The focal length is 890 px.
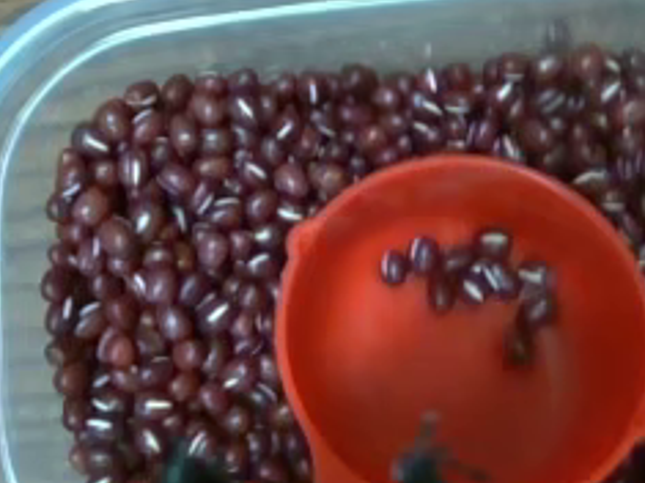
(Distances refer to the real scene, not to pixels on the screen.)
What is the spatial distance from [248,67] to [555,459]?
0.09m

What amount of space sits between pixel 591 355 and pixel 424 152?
50mm

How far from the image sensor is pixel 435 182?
0.16 meters

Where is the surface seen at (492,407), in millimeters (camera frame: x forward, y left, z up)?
(157, -30, -29)

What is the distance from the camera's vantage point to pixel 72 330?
0.17 metres

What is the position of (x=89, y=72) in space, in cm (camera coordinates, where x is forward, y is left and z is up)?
(15.6, 4.1, 3.0)

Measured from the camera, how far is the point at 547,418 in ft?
0.51

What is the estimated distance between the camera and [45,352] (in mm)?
164

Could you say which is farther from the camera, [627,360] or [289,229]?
[289,229]

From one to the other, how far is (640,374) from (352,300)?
5.1 cm

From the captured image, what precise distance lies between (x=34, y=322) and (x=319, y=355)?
5.2 cm

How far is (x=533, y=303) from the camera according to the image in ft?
0.53

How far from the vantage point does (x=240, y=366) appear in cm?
17.1

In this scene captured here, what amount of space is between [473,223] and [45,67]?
0.263 ft

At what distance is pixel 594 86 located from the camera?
17.0 cm

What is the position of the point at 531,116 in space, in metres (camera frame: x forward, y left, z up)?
(0.175, -0.041, 0.025)

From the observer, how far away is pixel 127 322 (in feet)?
0.55

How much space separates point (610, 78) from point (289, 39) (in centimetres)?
6.2

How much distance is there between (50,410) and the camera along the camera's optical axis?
164 millimetres
